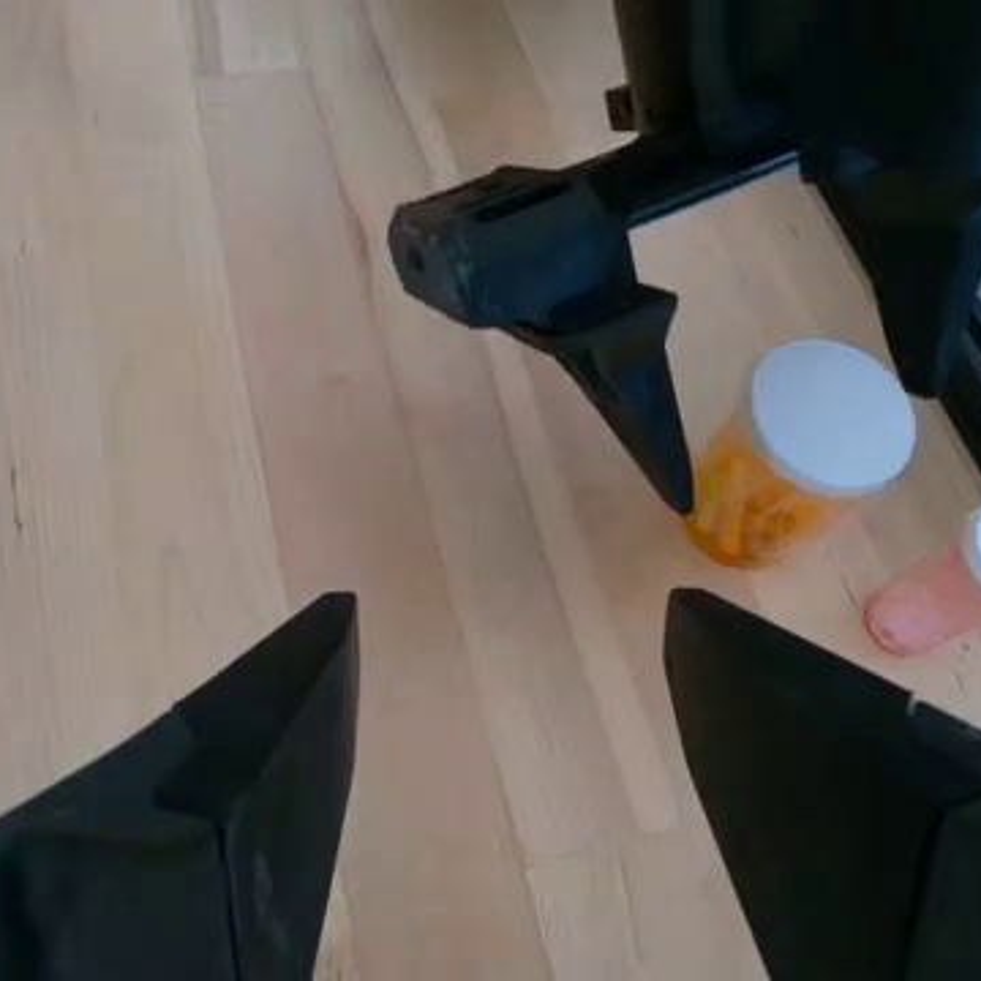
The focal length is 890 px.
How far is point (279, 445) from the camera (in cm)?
28.5
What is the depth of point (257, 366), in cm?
29.8
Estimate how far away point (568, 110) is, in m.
0.37
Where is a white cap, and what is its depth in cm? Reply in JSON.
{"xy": [832, 410], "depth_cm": 23.0}
